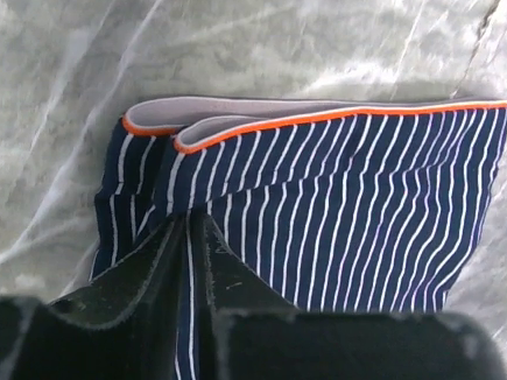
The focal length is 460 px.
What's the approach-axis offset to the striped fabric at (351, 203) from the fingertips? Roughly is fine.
1 inch
